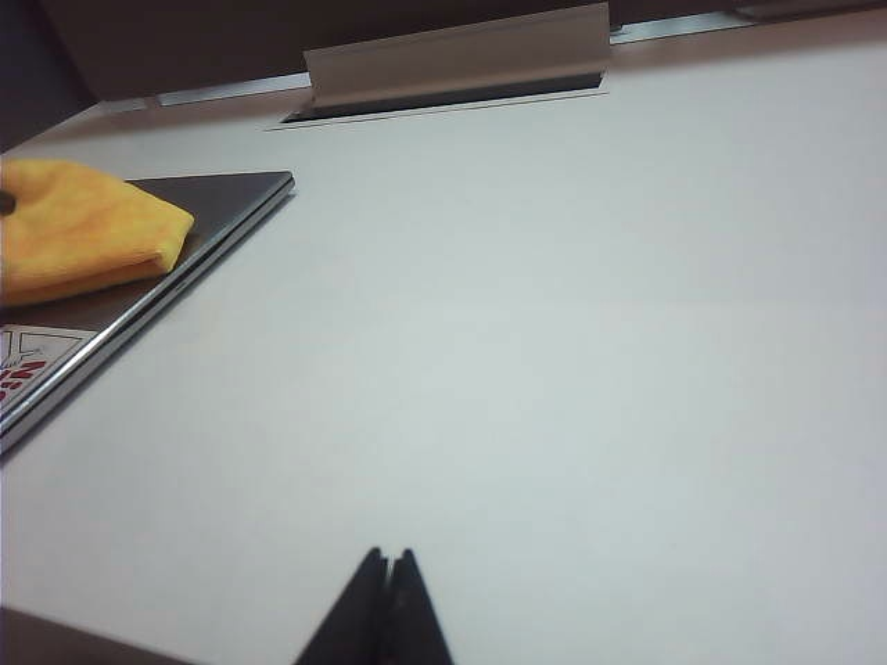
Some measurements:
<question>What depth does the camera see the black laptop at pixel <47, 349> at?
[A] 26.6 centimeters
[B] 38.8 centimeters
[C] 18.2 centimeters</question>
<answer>[B] 38.8 centimeters</answer>
